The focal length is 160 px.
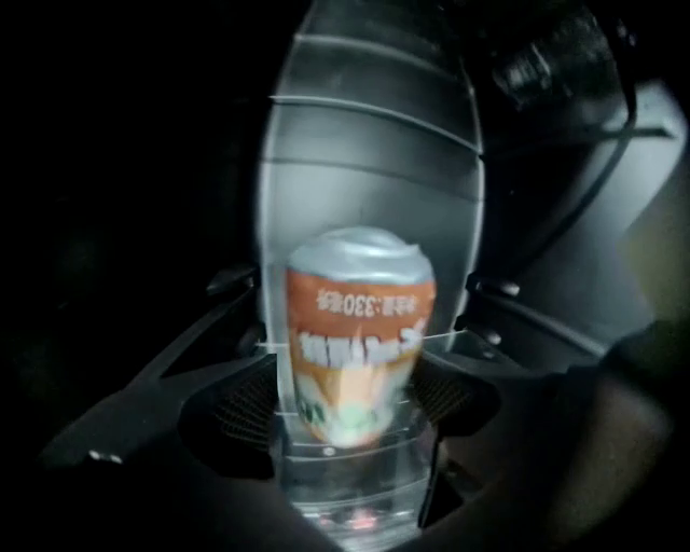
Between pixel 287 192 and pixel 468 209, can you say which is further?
pixel 468 209

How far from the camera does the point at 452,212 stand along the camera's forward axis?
0.587ft

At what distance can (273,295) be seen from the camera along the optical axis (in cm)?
16.9

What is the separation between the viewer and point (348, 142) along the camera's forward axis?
5.64 inches

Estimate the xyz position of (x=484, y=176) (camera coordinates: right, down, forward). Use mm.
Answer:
(195, -140, 167)

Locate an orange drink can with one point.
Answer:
[358,346]

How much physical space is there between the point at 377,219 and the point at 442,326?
0.599 ft

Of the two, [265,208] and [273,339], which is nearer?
[265,208]

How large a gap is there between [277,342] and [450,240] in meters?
0.251

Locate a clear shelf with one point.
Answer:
[356, 490]

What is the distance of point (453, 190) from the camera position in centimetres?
17.2

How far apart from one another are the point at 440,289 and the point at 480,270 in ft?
0.222

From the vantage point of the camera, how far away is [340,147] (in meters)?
0.143

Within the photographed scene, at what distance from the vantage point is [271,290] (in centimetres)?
16.7

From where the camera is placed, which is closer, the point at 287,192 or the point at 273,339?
the point at 287,192

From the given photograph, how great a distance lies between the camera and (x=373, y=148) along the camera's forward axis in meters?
0.148

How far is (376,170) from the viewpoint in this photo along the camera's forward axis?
155mm

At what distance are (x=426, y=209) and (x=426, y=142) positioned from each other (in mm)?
86

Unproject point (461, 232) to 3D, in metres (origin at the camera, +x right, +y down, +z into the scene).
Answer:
(0.154, -0.057, 0.187)
